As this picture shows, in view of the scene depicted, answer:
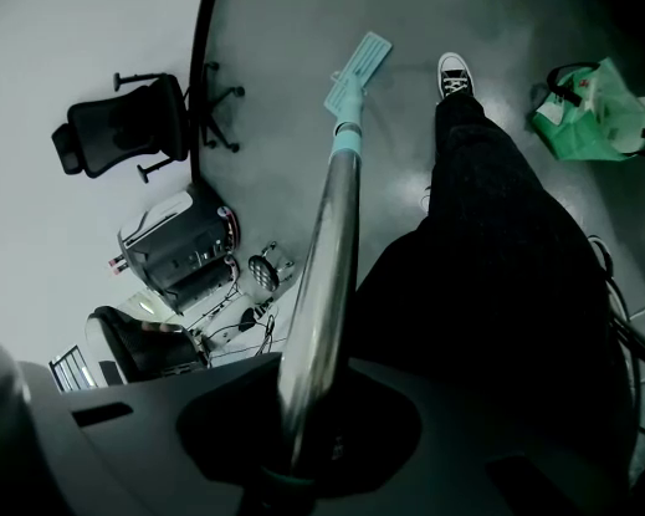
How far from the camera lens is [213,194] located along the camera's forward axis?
1.66 meters

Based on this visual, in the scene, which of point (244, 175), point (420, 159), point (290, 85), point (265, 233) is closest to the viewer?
point (420, 159)

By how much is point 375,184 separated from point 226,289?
2.52 m

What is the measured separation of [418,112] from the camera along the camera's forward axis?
0.52 m

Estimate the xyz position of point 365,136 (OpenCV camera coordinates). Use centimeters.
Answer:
(18.2, -48.8, 67.3)

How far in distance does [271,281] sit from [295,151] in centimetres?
96.0

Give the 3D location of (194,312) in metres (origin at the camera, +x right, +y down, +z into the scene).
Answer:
(-1.745, 0.763, 2.189)

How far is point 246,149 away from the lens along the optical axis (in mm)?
1120

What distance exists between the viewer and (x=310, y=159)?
0.90 meters

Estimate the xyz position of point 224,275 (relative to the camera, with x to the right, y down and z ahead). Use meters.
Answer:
(-1.332, 0.241, 2.345)

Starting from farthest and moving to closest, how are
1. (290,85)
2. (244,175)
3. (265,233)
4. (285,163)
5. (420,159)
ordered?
(265,233) → (244,175) → (285,163) → (290,85) → (420,159)

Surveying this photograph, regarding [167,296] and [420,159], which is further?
[167,296]

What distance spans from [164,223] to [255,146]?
3.652 feet

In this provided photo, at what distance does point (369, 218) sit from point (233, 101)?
1171 mm

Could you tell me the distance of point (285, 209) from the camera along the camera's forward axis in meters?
1.21

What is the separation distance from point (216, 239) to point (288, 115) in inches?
52.11

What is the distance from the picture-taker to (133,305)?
4.24 meters

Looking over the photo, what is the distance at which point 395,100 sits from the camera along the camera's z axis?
0.53 metres

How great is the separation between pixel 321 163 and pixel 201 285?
214.1 centimetres

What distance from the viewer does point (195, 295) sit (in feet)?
6.80

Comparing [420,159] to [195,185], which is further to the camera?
[195,185]

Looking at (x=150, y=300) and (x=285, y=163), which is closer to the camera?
(x=285, y=163)

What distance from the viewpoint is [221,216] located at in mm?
1609
